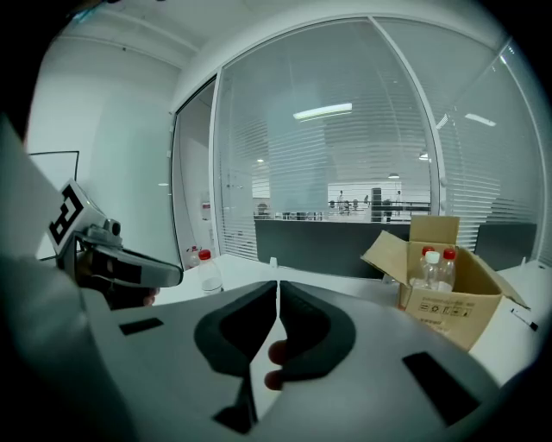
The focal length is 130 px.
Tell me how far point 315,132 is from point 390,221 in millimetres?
533

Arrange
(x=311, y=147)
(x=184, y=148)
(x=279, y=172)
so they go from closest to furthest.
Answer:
(x=311, y=147), (x=279, y=172), (x=184, y=148)

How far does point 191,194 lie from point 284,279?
1929 mm

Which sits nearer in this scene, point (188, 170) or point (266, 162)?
point (266, 162)

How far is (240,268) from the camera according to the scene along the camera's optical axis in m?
0.66

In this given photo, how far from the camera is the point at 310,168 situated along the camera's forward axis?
1.973 feet

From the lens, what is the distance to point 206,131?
193.8cm

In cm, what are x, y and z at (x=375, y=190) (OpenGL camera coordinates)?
(42.1, 11.2, -47.3)

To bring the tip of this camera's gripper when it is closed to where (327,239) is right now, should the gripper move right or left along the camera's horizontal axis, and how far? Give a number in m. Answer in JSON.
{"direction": "right", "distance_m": 0.222}

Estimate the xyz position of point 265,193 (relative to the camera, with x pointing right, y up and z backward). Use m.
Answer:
(-0.069, 0.130, -0.730)

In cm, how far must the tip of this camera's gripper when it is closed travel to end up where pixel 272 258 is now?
58.1

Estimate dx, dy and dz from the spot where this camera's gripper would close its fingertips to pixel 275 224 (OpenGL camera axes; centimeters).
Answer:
(-0.1, 1.6, -53.0)

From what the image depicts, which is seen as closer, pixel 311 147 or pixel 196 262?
pixel 311 147

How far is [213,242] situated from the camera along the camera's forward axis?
6.019ft

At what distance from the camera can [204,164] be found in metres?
1.97

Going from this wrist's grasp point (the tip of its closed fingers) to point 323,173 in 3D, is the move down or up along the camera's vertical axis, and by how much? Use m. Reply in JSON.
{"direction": "up", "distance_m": 0.254}

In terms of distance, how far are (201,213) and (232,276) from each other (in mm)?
1694

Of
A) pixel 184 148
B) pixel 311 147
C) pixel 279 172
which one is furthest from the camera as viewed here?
pixel 184 148

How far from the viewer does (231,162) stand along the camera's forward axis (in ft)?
2.65

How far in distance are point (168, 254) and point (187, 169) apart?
1.25m

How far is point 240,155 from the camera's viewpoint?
0.77 m

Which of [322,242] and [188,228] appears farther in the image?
[188,228]

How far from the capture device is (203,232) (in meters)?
1.86

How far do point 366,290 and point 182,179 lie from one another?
90.09 inches

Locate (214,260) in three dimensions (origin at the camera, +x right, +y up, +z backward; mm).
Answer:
(-401, -279, -756)

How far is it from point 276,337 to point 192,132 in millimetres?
2634

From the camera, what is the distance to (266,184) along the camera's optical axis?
71.6cm
